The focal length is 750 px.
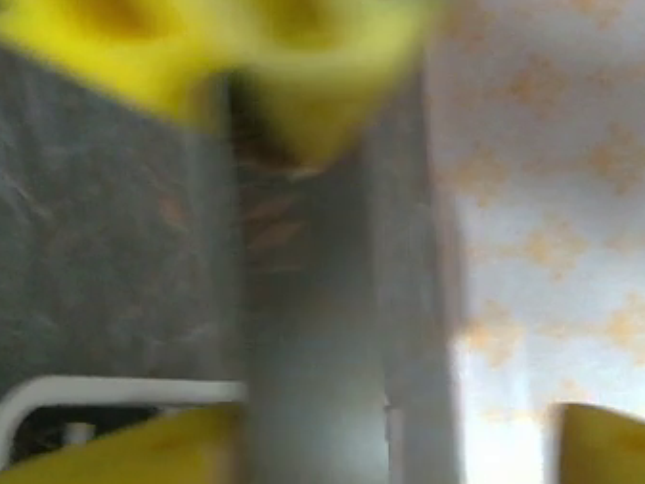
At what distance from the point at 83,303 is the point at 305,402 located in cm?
25.3

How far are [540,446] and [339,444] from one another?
593mm

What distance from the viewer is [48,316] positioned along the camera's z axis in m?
0.314

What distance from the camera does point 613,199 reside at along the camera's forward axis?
0.609m

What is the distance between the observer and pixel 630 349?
608 millimetres

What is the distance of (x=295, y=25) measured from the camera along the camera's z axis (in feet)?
0.240

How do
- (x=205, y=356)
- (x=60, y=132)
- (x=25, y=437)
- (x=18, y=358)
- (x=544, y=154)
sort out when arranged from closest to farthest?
1. (x=25, y=437)
2. (x=18, y=358)
3. (x=60, y=132)
4. (x=205, y=356)
5. (x=544, y=154)

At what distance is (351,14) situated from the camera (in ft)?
0.218

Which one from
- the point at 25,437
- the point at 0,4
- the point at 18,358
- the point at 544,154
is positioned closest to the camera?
the point at 0,4

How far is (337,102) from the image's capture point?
0.079 metres

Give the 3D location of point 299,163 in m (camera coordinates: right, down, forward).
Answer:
(-0.003, -0.009, 0.089)

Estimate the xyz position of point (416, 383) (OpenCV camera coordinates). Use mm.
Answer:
(76, 112, 607)

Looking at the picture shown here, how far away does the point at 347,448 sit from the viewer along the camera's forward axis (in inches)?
4.24

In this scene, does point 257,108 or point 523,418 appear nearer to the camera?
point 257,108

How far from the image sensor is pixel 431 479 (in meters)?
0.619

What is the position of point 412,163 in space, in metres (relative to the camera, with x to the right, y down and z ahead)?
(0.077, -0.067, 0.633)

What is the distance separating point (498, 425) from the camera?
0.666 m

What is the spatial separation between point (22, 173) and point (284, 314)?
0.810ft

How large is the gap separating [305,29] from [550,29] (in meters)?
0.615

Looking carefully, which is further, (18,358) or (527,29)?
(527,29)

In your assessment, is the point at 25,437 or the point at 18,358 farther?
the point at 18,358

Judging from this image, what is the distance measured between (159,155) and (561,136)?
0.388m

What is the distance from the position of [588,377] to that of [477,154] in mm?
215
